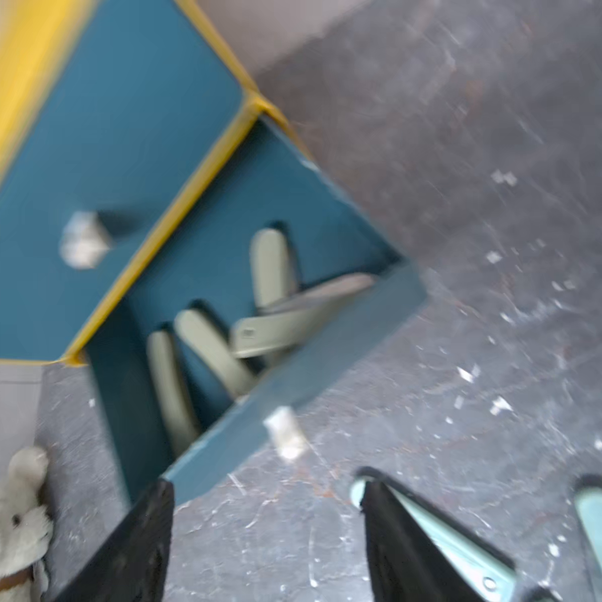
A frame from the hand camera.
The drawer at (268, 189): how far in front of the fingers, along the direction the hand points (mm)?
Roughly 175 mm.
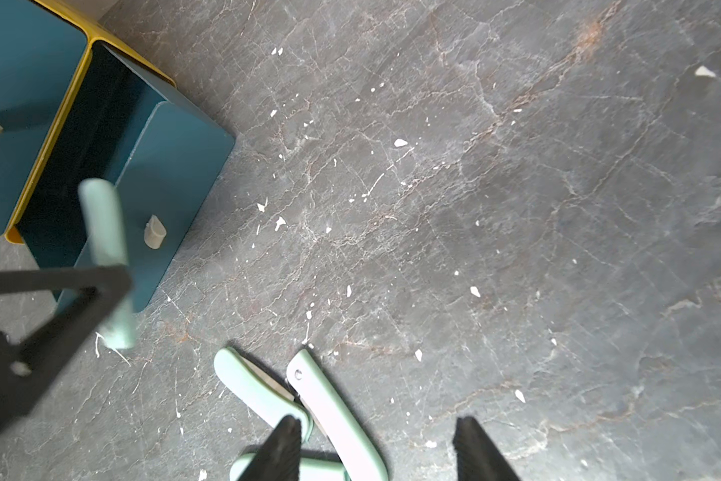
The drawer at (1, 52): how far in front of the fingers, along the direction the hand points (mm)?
Roughly 203 mm.
